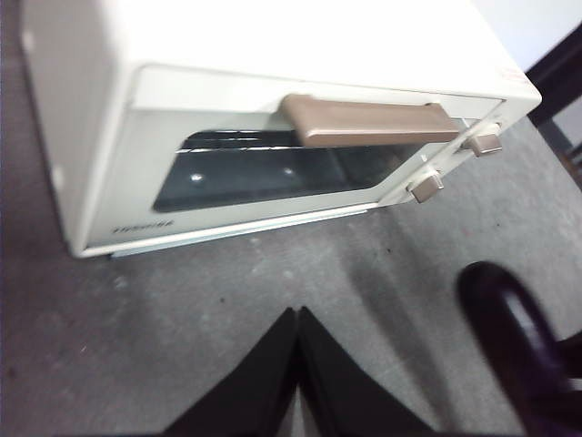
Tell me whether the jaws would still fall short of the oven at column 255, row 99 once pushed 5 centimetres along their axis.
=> yes
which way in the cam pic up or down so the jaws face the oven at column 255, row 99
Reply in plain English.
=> Up.
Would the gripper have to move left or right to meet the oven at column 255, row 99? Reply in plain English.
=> Confirmed: left.
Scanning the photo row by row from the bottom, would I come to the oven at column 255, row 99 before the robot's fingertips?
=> No.
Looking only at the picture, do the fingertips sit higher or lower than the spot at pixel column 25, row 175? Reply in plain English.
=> The fingertips are lower in the picture.
